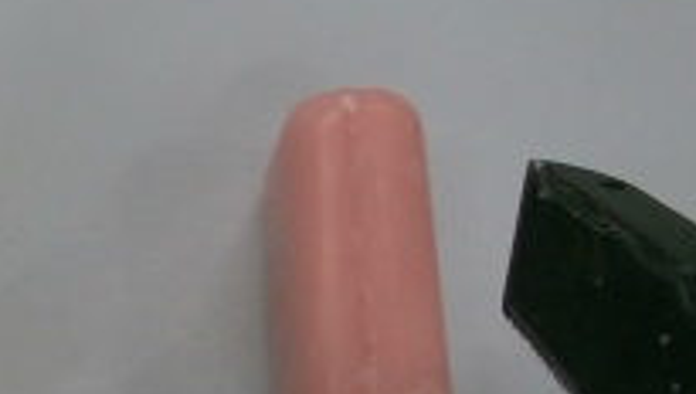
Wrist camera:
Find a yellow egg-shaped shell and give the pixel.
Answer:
not in frame
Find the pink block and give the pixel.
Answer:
x=358, y=283
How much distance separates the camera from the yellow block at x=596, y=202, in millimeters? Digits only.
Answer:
not visible
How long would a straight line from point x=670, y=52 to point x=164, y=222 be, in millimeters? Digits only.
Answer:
156
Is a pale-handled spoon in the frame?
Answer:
no
